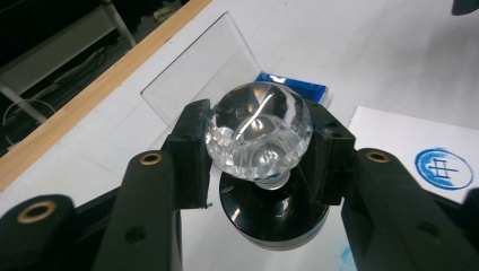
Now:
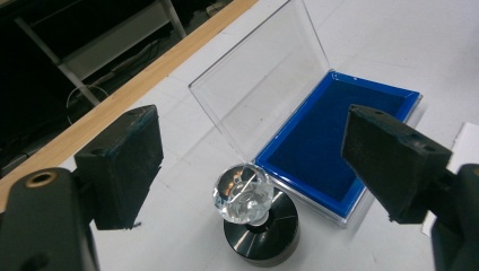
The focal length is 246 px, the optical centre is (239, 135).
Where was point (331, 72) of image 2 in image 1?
[262, 74]
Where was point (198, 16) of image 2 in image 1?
[145, 21]
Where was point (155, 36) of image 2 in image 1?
[101, 44]
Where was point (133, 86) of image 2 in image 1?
[86, 96]
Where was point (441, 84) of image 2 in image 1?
[343, 78]
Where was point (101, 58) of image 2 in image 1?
[40, 69]
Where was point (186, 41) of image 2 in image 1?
[136, 50]
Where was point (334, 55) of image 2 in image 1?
[266, 60]
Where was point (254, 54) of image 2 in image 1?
[195, 63]
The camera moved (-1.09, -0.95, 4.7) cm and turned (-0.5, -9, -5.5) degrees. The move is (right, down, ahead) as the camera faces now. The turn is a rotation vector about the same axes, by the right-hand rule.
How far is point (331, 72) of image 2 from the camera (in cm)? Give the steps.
In image 1: (262, 74)
Lens distortion: small
Corrected for the turn = (262, 74) rotated by (0.5, 9, 5.5) degrees = (308, 74)
Disparity in x = 308 - 331 = -23 px
Pixels from centre = 308 - 239 = 69 px
Depth = (focal length * move right - pixels from centre * move ahead) / disparity = (246 * (-1.09) - 69 * 4.7) / (-23) = (-268.14 - 324.3) / (-23) = -592.44 / (-23) = 25.8 cm
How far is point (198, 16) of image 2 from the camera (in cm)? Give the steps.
In image 1: (145, 21)
Lens distortion: small
Corrected for the turn = (145, 21) rotated by (0.5, 9, 5.5) degrees = (198, 17)
Disparity in y = 17 - 16 = 1 px, too small to triangulate
Depth: about 212.6 cm
